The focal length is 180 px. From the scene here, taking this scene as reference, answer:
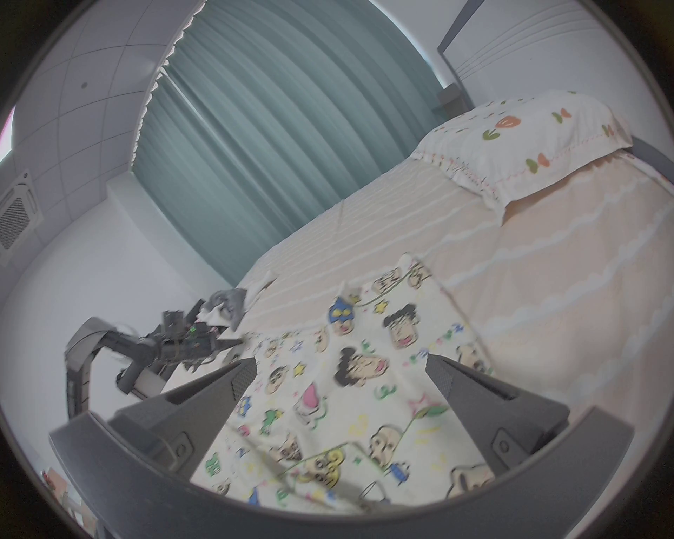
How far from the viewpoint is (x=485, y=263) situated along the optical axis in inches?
6.95

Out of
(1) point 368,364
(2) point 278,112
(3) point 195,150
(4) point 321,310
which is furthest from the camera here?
(3) point 195,150

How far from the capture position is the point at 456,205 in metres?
0.291

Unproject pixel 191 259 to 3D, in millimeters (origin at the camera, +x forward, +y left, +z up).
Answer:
(2181, 2089, 149)

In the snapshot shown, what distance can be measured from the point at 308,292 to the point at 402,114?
1.377m

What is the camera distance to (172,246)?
2.001 metres

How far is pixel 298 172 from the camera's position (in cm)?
135.6

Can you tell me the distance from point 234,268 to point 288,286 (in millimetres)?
2071

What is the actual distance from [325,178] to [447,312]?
143.6 cm

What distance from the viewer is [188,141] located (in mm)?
1231

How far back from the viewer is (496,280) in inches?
6.04

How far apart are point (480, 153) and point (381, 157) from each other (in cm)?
116.1

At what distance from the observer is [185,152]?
131.0 cm

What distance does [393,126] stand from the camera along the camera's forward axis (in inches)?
40.96

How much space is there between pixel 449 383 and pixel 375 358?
12.0 cm

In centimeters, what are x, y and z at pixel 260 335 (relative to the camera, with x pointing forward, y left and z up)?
(39.8, 17.9, -15.5)

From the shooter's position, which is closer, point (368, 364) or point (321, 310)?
point (368, 364)

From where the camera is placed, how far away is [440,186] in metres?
0.379

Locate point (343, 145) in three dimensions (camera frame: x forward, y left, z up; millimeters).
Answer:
(1174, -50, 920)

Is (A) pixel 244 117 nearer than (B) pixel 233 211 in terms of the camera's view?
Yes

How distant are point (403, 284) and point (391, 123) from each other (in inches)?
53.00

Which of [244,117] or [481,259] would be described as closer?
[481,259]

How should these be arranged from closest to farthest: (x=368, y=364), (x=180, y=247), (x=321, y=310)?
(x=368, y=364)
(x=321, y=310)
(x=180, y=247)
